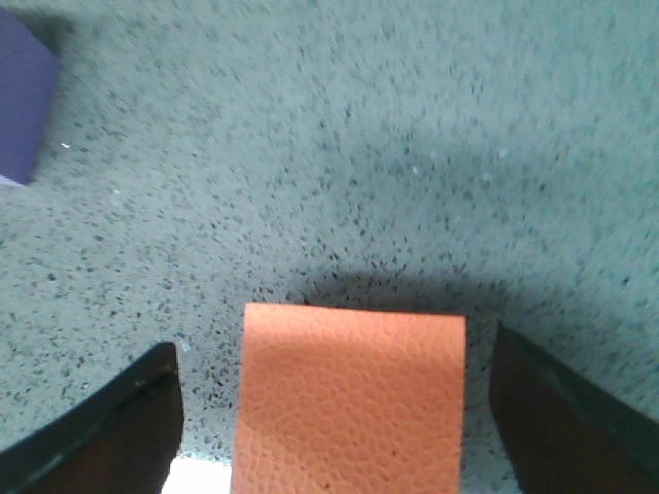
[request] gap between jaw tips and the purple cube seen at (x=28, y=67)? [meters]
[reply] 0.181
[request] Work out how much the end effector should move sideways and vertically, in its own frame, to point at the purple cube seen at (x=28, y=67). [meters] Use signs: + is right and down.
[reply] -0.124, -0.062
